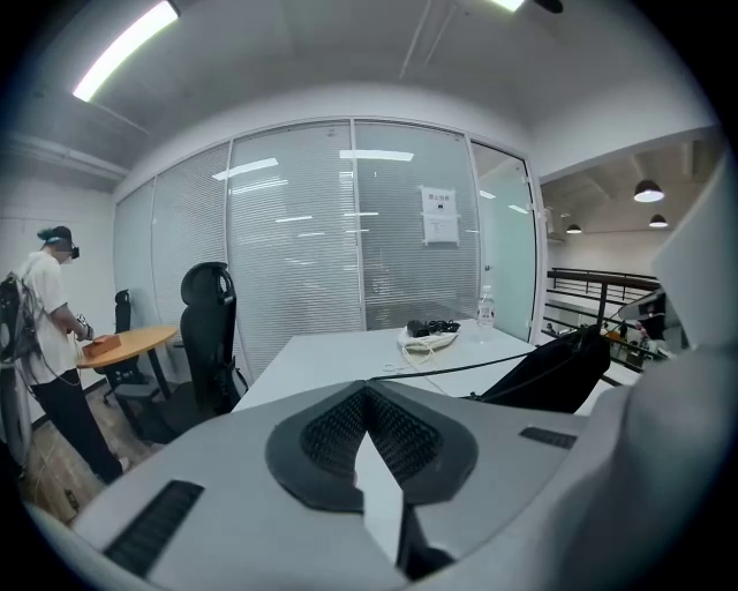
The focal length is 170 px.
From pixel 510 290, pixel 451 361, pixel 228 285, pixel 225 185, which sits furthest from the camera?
pixel 510 290

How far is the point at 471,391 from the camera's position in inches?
14.38

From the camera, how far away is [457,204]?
1.32 metres

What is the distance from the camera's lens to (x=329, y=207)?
1.23m

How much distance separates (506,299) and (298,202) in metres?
2.36

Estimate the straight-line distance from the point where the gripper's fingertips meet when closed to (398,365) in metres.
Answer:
0.47

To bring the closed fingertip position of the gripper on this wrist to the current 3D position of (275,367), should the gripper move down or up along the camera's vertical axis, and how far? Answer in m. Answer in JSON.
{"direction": "down", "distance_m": 0.201}

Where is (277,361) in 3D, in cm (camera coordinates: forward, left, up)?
(58.7, 33.5, -25.0)

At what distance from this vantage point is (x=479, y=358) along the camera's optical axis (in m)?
0.51

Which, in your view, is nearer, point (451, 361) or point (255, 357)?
point (451, 361)

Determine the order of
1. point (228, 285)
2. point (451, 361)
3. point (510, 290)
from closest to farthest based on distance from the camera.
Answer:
point (451, 361) → point (228, 285) → point (510, 290)

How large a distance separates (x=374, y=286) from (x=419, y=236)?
1.807ft

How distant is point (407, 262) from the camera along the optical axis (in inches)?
53.28

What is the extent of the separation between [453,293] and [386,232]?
78.7 centimetres

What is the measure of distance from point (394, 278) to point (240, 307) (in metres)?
1.29

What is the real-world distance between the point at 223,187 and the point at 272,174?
1.546ft

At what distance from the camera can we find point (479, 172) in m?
1.40

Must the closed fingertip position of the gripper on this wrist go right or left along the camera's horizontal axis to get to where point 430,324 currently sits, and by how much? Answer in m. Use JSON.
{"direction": "right", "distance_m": 0.274}

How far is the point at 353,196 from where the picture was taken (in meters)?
1.24

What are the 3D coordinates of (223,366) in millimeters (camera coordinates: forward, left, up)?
(648, 676, -335)

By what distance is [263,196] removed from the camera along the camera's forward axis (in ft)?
3.79

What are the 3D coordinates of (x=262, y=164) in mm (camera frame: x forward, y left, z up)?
(1113, 867, 1088)

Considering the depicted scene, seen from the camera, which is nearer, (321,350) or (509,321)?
(321,350)

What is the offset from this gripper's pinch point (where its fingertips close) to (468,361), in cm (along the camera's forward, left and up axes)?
(39.0, -32.4, -16.4)

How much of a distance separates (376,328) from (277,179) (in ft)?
4.78

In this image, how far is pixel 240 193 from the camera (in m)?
1.12

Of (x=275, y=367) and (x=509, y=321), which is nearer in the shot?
(x=275, y=367)
